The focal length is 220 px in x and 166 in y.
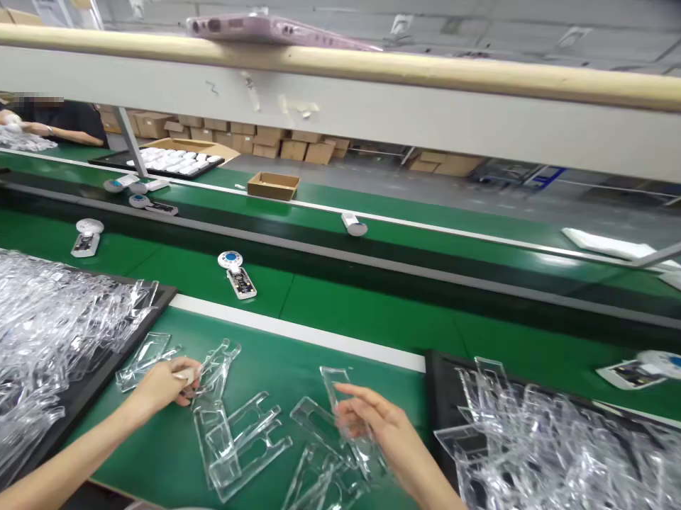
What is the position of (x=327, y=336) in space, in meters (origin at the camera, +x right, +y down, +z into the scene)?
(-0.030, 0.229, 0.489)

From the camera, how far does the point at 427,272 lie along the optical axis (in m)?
0.754

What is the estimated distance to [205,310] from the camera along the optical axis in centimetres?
42.3

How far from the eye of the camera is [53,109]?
71.0 cm

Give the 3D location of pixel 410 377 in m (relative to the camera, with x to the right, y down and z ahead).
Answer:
(0.125, 0.313, 0.499)

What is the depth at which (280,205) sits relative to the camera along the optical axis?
995 millimetres

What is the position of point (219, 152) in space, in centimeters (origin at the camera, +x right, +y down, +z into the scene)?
(-79.5, -94.1, 131.6)

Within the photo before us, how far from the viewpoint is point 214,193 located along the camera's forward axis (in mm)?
896

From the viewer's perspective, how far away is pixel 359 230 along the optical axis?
0.833 meters

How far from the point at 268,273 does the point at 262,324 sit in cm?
19.1

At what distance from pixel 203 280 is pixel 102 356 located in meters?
0.274

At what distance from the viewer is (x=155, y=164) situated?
2.876 ft

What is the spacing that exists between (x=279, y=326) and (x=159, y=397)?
0.839 ft

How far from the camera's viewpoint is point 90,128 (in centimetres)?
82.6

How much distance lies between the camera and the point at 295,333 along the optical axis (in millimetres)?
463

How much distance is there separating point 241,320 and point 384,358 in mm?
303
